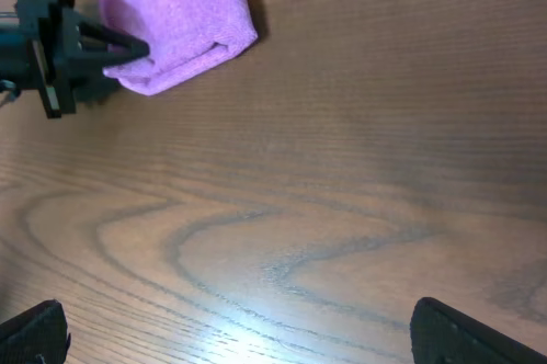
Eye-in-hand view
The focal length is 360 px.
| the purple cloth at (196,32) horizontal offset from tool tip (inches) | left 1.3 |
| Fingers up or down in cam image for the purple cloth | up |
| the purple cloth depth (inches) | 11.8 |
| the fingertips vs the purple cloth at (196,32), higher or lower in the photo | lower |
